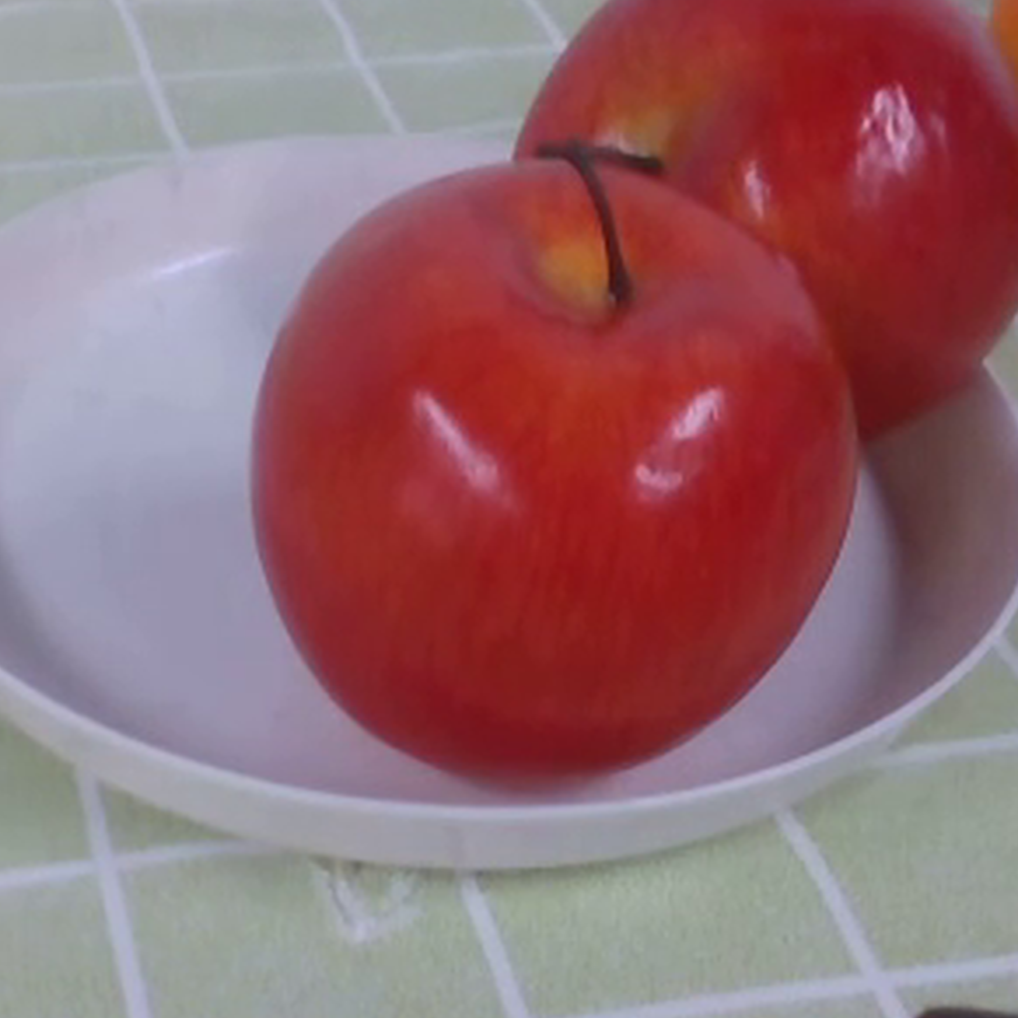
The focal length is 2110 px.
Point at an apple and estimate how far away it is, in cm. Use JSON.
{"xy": [557, 428], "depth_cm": 25.2}
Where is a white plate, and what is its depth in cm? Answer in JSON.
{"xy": [50, 404], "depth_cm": 36.7}
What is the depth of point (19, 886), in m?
0.289
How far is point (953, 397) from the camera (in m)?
0.339
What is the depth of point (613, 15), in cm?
33.1
